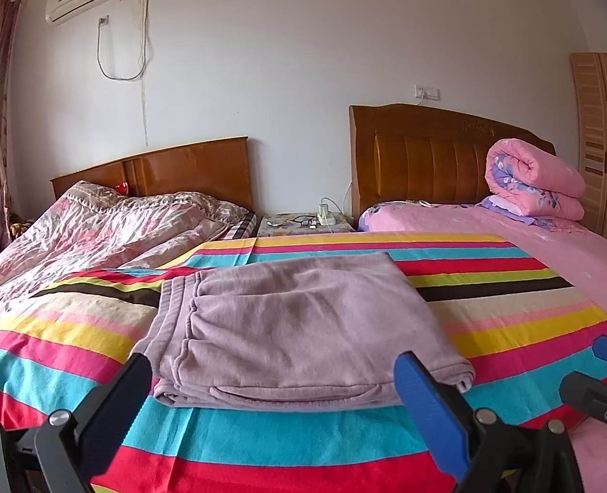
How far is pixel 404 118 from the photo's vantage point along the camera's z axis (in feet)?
5.188

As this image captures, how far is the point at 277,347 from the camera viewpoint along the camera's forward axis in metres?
0.277

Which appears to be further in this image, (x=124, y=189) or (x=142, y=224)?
(x=124, y=189)

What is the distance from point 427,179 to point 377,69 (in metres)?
0.748

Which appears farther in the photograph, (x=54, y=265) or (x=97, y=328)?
(x=54, y=265)

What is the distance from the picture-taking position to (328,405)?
21.8 cm

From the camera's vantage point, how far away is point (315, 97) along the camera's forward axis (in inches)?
63.32

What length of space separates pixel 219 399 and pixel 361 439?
13.3cm

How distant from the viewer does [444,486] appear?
157 mm

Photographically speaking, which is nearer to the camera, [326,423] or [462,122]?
[326,423]

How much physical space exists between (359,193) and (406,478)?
5.266 feet

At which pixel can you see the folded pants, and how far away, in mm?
(299, 332), 303 mm

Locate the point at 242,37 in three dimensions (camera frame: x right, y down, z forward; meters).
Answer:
(-0.327, -1.297, 1.445)

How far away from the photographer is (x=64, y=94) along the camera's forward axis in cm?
136.8

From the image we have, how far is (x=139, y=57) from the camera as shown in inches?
54.93

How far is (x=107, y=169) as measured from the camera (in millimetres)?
1564

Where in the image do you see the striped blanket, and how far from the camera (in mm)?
(275,441), 216 mm

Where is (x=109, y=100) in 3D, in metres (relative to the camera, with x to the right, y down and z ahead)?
(-1.238, -1.014, 1.462)

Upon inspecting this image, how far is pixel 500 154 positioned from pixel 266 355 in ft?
6.047
